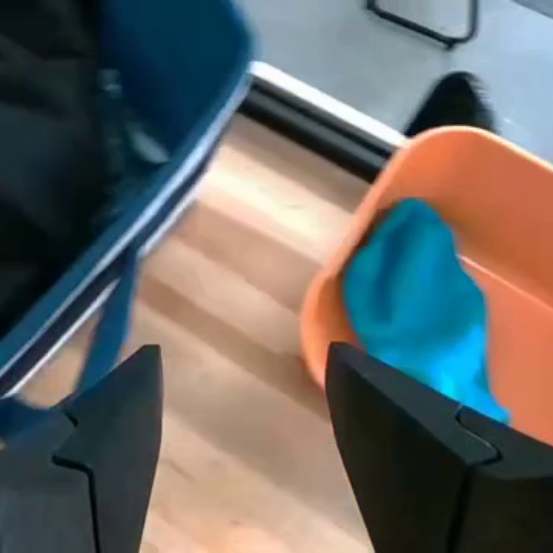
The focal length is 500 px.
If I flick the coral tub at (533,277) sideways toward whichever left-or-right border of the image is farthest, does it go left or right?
Left.

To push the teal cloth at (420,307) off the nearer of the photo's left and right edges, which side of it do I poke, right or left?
Left.

